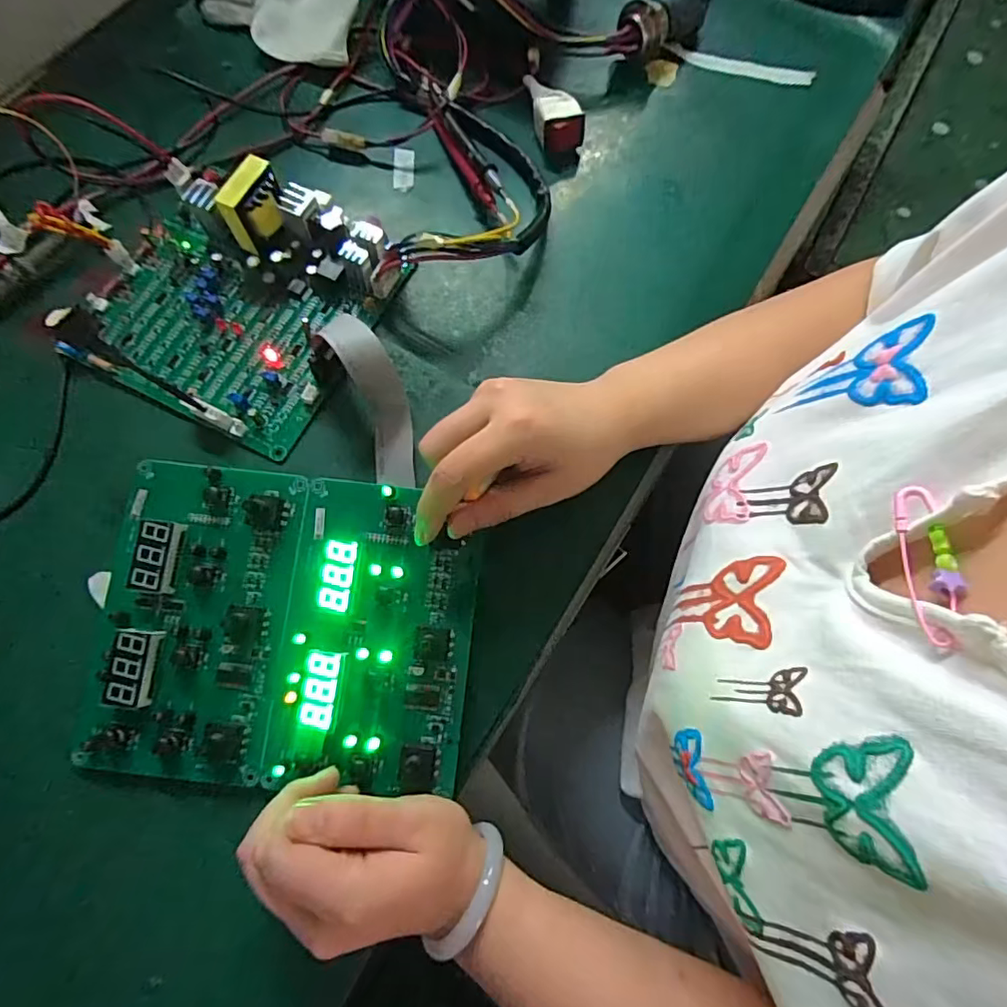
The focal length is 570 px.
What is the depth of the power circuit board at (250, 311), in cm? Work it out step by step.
Opposite edges: (297, 183), (153, 402)
True span ≈ 17.5 cm
Apparent span = √((297 - 153)² + (402 - 183)²) = 262 px
Depth = focal length × true span / apparent span = 570 × 17.5 / 262 = 38.1 cm
